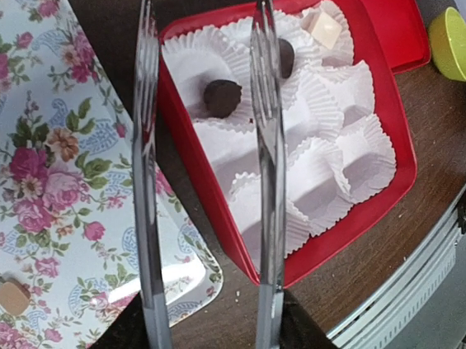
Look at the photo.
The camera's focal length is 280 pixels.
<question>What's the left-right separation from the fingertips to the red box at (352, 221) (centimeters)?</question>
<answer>11.7 centimeters right</answer>
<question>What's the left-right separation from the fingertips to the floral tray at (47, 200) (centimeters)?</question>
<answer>11.9 centimeters left</answer>
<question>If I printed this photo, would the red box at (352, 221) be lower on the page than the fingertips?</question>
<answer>no</answer>
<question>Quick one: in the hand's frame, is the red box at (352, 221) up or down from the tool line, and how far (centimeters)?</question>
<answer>4.7 centimeters down</answer>
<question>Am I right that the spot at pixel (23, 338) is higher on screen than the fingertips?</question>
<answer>no</answer>
